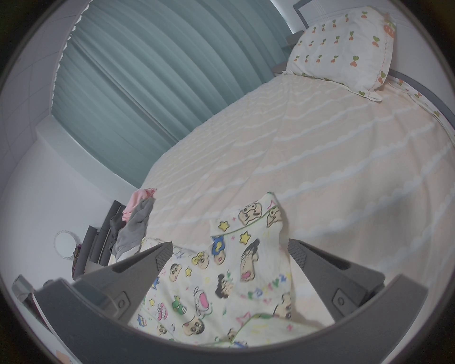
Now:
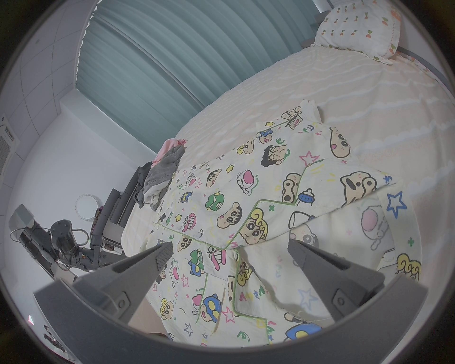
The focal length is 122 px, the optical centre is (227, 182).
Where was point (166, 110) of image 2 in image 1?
[139, 143]
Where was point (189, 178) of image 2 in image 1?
hidden
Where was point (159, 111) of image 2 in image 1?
[132, 144]
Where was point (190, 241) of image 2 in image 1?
[166, 330]
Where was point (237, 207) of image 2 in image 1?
[198, 319]
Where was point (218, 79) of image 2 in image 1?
[189, 112]
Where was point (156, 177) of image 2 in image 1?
[126, 243]
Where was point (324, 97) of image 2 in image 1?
[297, 181]
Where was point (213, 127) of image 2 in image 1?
[179, 183]
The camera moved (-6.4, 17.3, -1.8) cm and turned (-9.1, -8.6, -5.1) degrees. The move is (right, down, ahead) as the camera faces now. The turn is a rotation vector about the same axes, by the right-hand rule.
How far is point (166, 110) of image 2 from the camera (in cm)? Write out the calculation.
In image 1: (139, 143)
Lens distortion: too large to triangulate
Depth ≈ 153.3 cm
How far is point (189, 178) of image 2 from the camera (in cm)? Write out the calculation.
In image 1: hidden, so can't triangulate
Depth ≈ 39.2 cm
